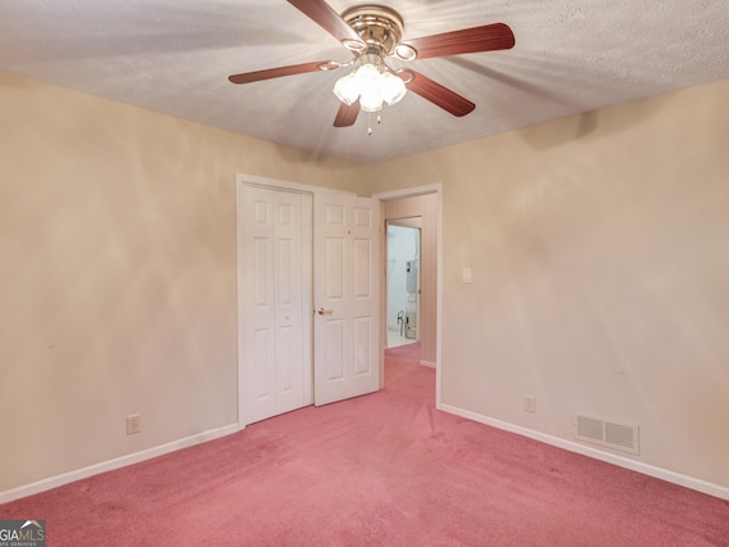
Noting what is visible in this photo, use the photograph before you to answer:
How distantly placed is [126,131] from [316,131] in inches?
51.6

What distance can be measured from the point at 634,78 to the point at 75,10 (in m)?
2.83

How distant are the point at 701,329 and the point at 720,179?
35.2 inches

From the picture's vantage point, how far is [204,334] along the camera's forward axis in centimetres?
300

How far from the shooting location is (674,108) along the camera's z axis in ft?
7.62

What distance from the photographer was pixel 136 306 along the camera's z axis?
8.75 ft

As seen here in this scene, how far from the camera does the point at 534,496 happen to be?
221 centimetres

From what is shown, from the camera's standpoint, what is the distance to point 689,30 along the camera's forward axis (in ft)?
5.62

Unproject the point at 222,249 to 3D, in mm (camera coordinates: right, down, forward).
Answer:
(-1128, -189, 3092)

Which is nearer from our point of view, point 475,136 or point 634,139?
point 634,139

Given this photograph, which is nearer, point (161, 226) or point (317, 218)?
point (161, 226)

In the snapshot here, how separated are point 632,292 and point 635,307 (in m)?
0.10

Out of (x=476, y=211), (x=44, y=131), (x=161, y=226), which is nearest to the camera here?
(x=44, y=131)

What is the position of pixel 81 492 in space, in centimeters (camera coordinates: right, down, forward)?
(-167, 129, 231)

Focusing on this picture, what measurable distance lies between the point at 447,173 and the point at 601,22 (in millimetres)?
1865

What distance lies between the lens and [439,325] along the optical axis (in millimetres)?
3554

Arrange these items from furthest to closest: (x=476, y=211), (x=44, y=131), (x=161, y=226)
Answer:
(x=476, y=211) > (x=161, y=226) > (x=44, y=131)

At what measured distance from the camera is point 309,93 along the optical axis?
7.85ft

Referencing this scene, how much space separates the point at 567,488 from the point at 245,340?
253 centimetres

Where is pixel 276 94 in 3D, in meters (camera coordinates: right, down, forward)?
(-0.55, -1.12, 2.42)

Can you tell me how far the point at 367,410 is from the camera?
3576 millimetres

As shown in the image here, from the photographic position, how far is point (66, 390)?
95.1 inches

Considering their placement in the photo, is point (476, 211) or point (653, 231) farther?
point (476, 211)
